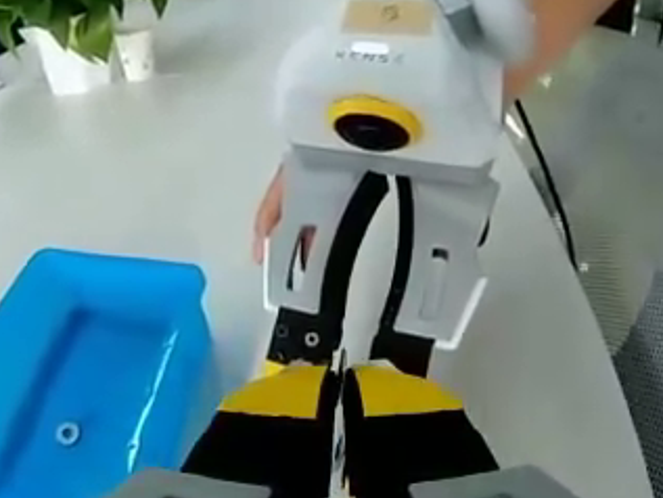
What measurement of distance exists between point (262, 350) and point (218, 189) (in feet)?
0.59

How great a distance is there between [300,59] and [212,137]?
374 millimetres

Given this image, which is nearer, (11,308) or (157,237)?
(11,308)

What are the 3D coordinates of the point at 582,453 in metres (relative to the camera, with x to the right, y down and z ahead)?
(0.130, 0.115, 0.190)

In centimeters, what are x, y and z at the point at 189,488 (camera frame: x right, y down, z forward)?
(-2.2, 3.8, 6.0)

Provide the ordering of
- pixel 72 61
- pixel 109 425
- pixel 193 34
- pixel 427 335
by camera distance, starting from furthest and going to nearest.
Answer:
pixel 193 34, pixel 72 61, pixel 109 425, pixel 427 335

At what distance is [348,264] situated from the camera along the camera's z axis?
0.17 meters

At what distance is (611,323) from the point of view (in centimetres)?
26.6

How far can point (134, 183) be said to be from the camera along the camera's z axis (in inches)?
15.45

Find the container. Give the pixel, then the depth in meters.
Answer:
[3,396], 0.193 meters

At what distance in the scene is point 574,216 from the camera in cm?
34.1

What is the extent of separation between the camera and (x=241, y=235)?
33.6 centimetres

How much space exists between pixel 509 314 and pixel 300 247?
164mm

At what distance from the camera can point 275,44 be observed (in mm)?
742

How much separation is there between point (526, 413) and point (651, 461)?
0.09m

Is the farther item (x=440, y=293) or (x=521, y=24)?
(x=440, y=293)

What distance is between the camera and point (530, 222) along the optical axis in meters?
0.34

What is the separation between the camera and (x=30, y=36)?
20.27 inches
